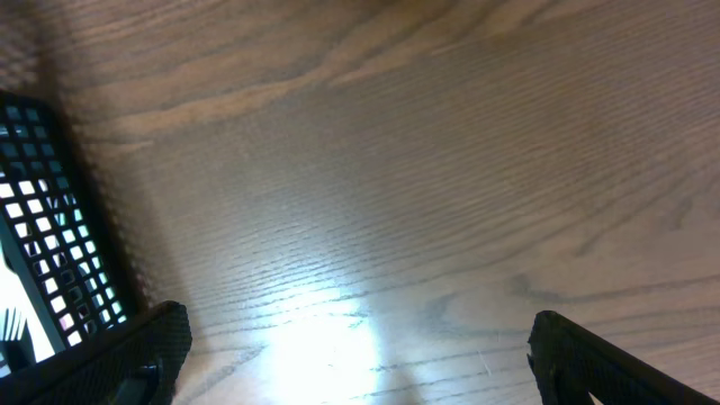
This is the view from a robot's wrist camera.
| the black basket located at (61, 254) distance along gripper axis | 12.4 cm |
| the black basket located at (61, 254) side relative to gripper (left/right) | Left |
